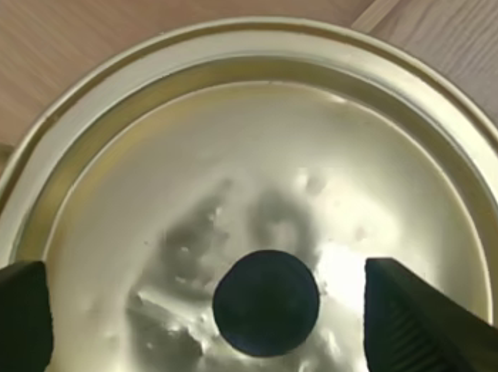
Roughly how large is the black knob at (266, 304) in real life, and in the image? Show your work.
Actual span ≈ 2.9 cm
Endpoints: (228, 343), (306, 265)
Span in the image = √((306 - 228)² + (343 - 265)²) = 110 px
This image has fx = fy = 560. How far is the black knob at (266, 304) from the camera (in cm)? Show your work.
Depth = focal length × actual span / span in the image = 560 × 2.9 / 110 = 14.8 cm
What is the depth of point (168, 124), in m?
0.174
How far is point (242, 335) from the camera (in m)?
0.147
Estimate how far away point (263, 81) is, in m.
0.176
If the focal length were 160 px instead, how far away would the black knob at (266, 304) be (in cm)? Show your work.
Depth = focal length × actual span / span in the image = 160 × 2.9 / 110 = 4.2 cm
